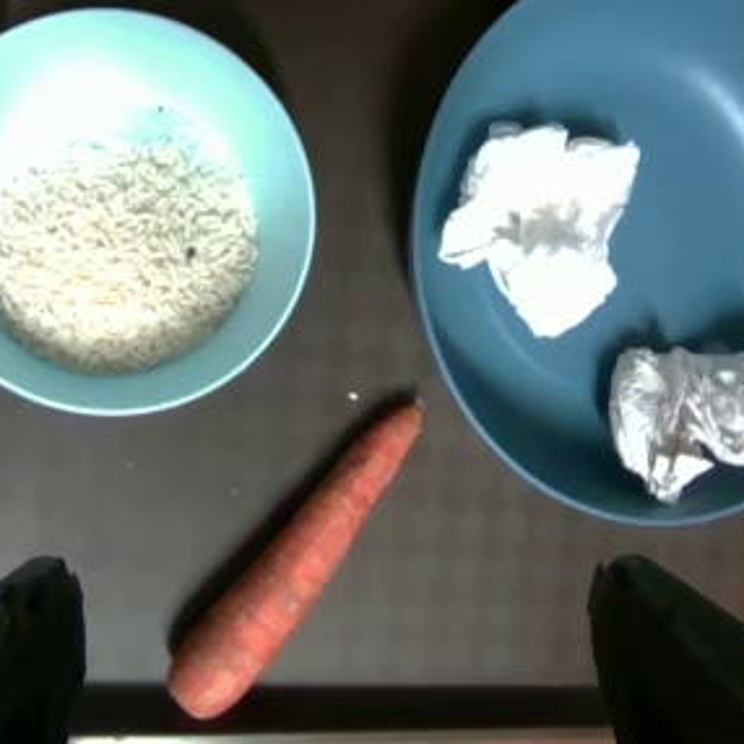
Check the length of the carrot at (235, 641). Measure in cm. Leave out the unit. 13.0
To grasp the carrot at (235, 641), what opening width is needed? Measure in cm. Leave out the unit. 2.2
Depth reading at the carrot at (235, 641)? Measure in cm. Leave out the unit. 28.2
